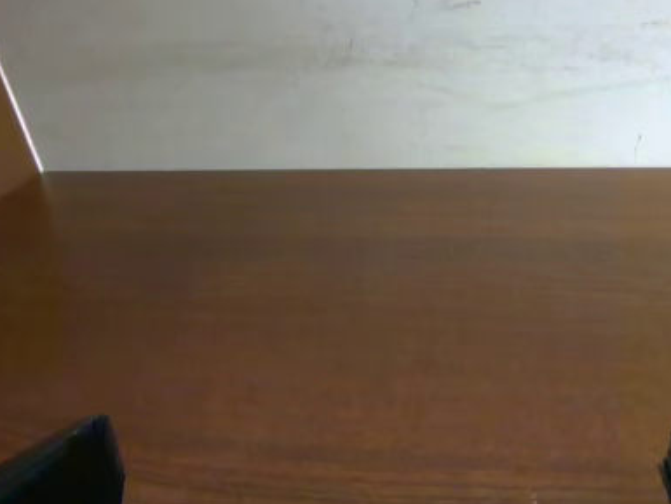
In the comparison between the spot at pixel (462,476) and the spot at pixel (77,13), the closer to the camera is the spot at pixel (462,476).
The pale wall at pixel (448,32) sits 0.557 metres from the camera.
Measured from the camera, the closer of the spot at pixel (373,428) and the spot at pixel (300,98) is the spot at pixel (373,428).
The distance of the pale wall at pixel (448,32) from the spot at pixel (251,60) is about 0.215 metres.
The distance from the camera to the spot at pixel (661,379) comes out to 0.317 metres.
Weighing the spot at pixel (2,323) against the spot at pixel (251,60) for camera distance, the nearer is the spot at pixel (2,323).
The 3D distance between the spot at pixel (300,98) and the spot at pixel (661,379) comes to 0.462 metres.
